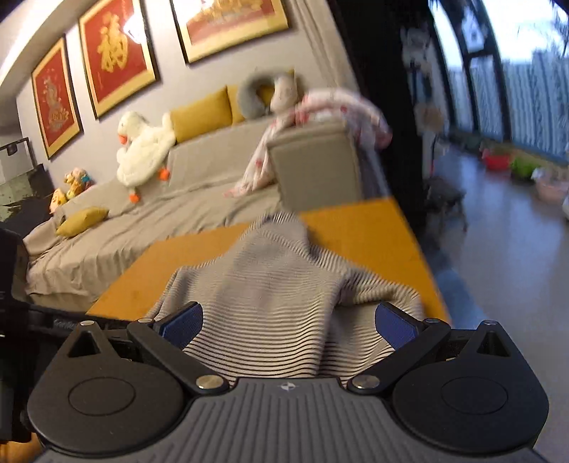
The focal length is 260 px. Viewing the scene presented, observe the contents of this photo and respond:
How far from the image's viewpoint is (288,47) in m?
1.212

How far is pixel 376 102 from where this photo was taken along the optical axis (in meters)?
0.999

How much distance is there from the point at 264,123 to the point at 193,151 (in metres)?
0.437

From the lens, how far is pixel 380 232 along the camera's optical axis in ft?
1.197

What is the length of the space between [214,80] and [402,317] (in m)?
1.683

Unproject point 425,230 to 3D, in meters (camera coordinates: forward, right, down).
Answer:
(1.341, 0.767, -0.062)

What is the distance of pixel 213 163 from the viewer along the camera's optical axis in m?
1.363

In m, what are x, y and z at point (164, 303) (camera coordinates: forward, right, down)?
(0.282, -0.146, 0.073)

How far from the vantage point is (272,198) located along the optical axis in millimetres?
853

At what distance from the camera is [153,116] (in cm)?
149.7

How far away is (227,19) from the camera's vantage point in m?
1.137

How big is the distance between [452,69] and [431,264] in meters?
2.942

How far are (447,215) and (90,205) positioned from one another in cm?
245.8

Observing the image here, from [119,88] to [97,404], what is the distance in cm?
213.2

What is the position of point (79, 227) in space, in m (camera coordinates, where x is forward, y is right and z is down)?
(1.374, -1.400, -0.094)

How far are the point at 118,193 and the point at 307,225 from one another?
5.469 ft

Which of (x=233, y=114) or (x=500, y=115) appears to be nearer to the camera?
(x=233, y=114)

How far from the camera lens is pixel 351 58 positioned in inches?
35.02

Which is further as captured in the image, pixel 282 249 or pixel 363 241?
pixel 363 241

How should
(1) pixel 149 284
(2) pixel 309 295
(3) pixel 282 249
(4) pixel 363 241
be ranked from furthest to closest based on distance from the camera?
1. (1) pixel 149 284
2. (4) pixel 363 241
3. (3) pixel 282 249
4. (2) pixel 309 295

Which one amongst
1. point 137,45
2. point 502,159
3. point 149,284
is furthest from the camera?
point 502,159

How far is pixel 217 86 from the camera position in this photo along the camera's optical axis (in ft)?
4.499

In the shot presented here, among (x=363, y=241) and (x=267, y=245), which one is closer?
(x=267, y=245)
